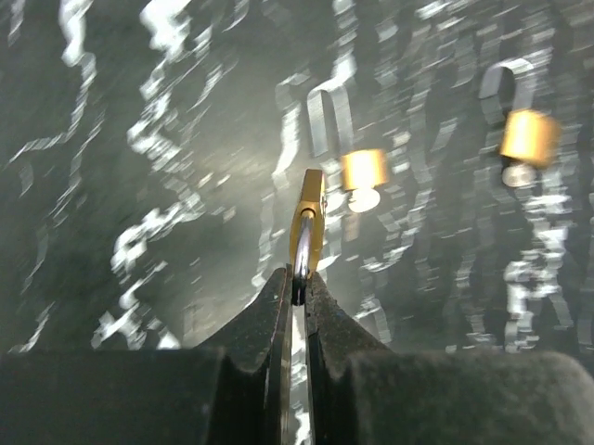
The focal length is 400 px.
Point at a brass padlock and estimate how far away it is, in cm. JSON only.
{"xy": [532, 136], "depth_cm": 33.7}
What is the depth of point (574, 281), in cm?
38.1
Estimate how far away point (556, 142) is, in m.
0.367
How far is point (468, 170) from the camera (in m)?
0.338
